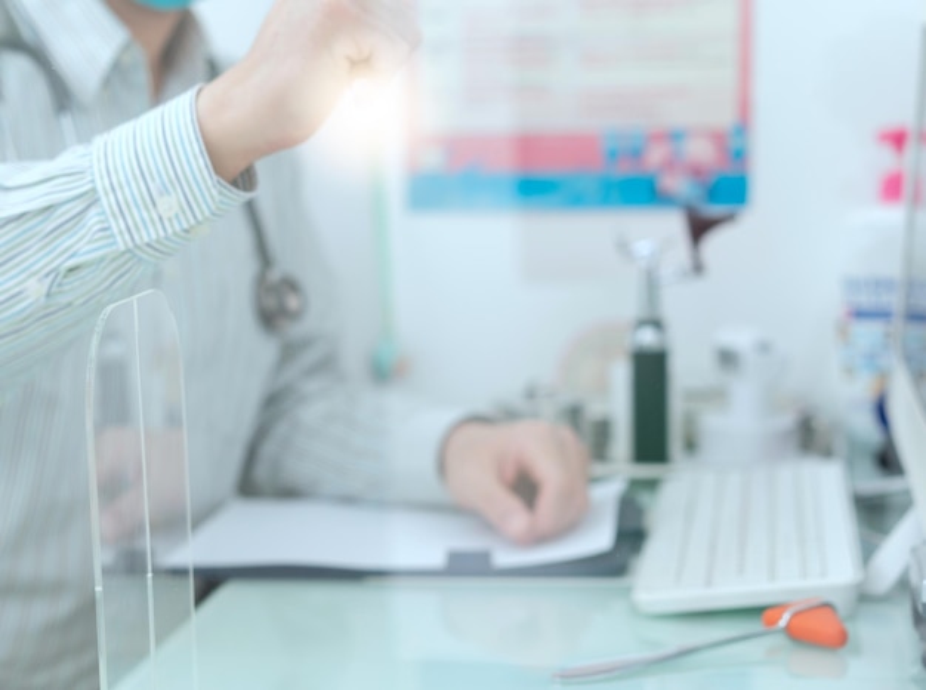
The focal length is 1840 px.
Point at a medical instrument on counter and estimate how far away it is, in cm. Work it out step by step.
Pixel: (772, 622)
Edge pixels: (553, 675), (837, 616)
Span in pixels = √((837 - 553)² + (675 - 616)²) = 290 px
Actual span ≈ 16.6 cm
Depth = focal length · actual span / span in pixels = 1840 · 16.6 / 290 = 105.3 cm
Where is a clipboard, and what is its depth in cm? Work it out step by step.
Pixel: (403, 544)
Edge pixels: (159, 561), (638, 539)
Span in pixels = √((638 - 159)² + (561 - 539)²) = 480 px
Actual span ≈ 31.7 cm
Depth = focal length · actual span / span in pixels = 1840 · 31.7 / 480 = 121.5 cm
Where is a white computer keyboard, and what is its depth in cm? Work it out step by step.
Pixel: (750, 539)
Edge pixels: (641, 554), (854, 524)
Span in pixels = √((854 - 641)² + (554 - 524)²) = 215 px
Actual span ≈ 13.8 cm
Depth = focal length · actual span / span in pixels = 1840 · 13.8 / 215 = 118.1 cm
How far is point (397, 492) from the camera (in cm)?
134.8
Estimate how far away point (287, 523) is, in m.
1.27
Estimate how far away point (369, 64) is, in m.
0.97
